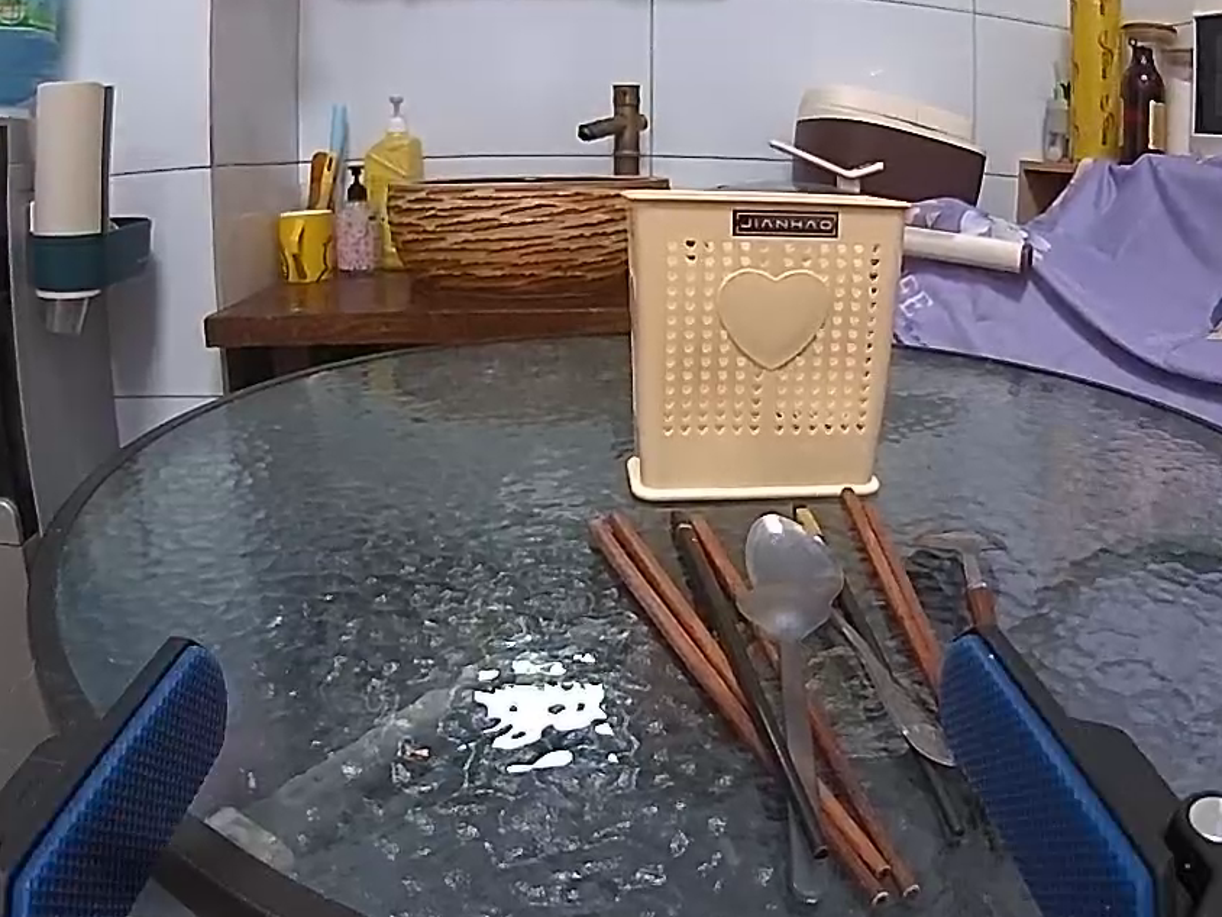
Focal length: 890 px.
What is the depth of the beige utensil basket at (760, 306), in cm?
45.9
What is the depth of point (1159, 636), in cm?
29.9
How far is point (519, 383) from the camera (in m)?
0.704
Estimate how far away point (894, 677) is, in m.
0.284
